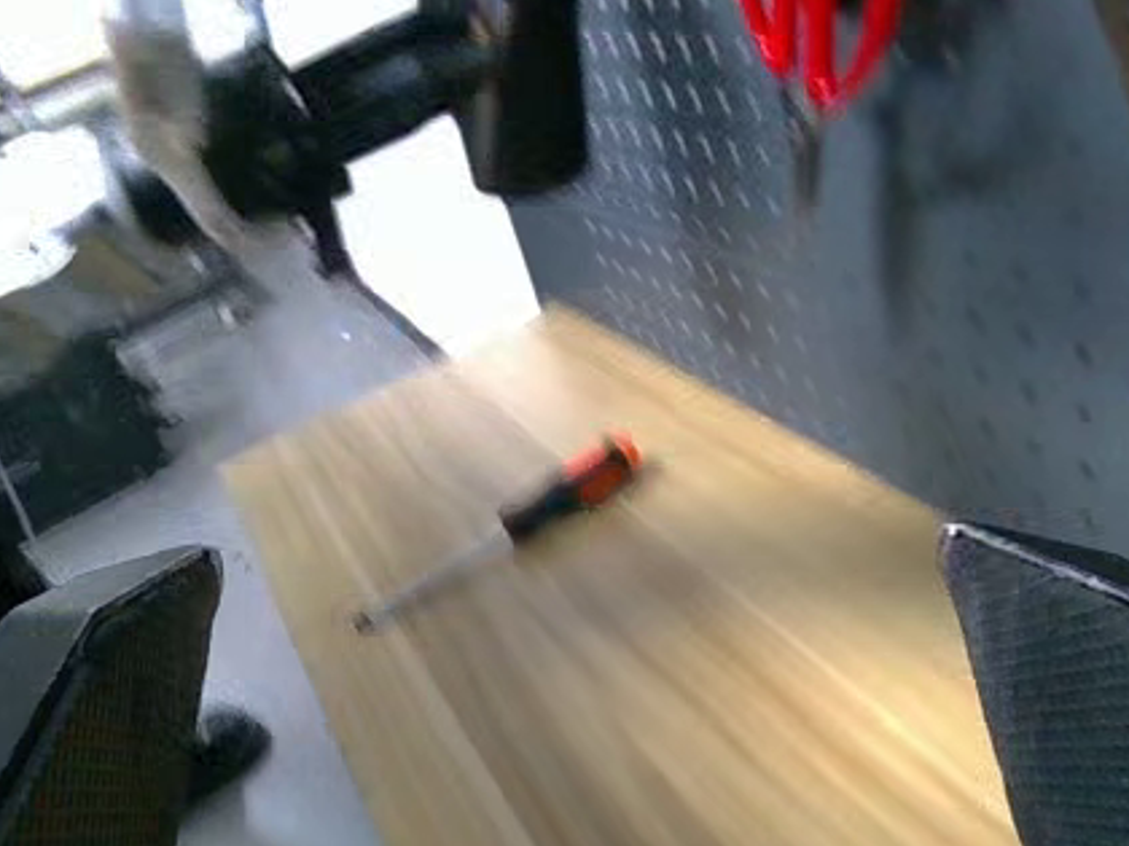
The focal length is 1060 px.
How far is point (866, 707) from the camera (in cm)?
39.0
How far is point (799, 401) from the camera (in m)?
0.543
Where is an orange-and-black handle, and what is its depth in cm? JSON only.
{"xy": [606, 468], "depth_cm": 57.3}
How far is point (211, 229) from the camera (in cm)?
38.2
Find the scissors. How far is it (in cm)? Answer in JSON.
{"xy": [791, 25], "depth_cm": 36.1}
